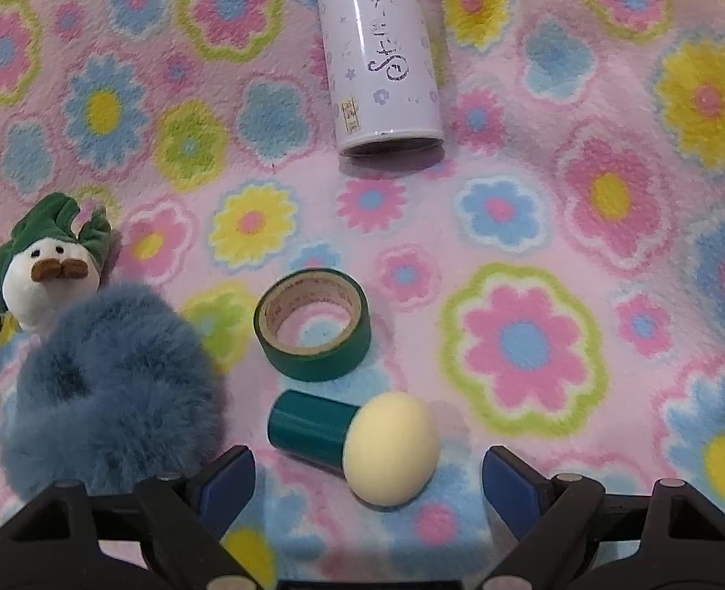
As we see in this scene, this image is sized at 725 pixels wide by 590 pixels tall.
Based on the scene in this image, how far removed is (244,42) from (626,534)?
12.00 inches

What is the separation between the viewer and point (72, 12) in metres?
0.22

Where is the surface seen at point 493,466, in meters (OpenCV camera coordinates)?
(0.035, 0.045, 0.115)

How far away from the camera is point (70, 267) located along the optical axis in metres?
0.20

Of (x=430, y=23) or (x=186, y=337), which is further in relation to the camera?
(x=430, y=23)

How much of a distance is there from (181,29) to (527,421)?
0.945 feet

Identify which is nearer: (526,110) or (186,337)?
(186,337)

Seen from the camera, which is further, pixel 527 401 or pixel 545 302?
pixel 545 302

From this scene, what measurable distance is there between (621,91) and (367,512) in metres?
0.21

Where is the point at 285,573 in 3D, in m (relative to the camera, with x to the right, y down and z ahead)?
(-0.026, 0.092, 0.136)

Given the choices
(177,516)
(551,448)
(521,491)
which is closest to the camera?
(177,516)

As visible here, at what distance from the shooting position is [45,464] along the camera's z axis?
12.8 centimetres

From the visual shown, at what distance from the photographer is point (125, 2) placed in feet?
0.75

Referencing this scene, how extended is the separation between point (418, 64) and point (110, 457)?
238mm

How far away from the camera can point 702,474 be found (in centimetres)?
13.2

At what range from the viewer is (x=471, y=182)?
24.6cm

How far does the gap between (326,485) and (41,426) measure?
0.355ft

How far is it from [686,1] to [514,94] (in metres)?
0.11

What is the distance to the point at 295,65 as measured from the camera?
0.27 metres

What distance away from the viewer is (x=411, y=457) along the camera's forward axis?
0.13 metres

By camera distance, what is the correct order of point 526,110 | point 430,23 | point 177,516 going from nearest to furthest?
point 177,516
point 526,110
point 430,23

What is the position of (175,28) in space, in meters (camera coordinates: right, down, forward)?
(-0.117, -0.170, 0.245)

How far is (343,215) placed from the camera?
0.826 ft
